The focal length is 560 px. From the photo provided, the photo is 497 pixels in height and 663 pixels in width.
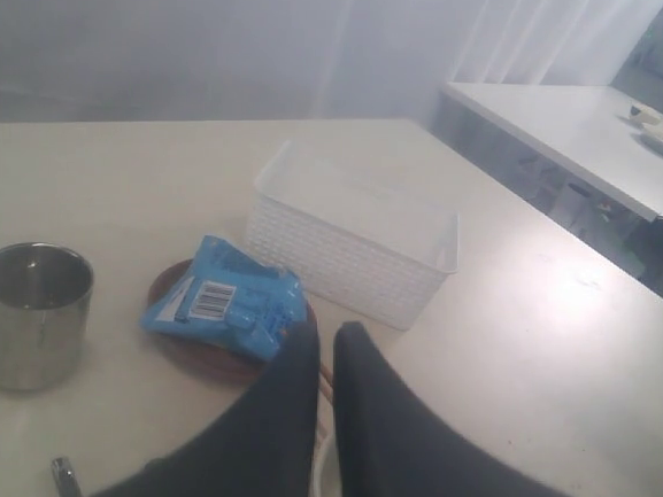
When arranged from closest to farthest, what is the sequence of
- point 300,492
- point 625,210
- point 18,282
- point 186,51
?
point 300,492, point 18,282, point 186,51, point 625,210

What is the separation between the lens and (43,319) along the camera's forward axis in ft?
1.17

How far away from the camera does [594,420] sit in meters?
0.57

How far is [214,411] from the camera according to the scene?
0.43 meters

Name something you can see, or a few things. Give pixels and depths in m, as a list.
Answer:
- blue snack packet (226, 309): 0.447 m
- brown plate (213, 365): 0.449 m
- basket (345, 266): 0.557 m
- steel cup (33, 319): 0.355 m

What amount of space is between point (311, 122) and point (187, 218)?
41.3 cm

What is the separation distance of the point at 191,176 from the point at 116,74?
0.34 metres

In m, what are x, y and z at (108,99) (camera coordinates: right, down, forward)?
(-0.370, -0.248, 0.936)

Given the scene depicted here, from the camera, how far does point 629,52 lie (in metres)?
2.22

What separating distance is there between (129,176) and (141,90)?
37.0cm

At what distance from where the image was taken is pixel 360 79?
1314 millimetres

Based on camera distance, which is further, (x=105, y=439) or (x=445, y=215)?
(x=445, y=215)

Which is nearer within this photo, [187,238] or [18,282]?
[18,282]

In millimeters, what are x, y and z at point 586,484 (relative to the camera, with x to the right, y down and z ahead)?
(217, 201, 496)

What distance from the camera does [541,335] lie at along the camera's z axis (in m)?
0.66

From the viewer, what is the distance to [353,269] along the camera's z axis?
21.89 inches

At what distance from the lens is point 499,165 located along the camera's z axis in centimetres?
165.4

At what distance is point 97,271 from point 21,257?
0.446 ft
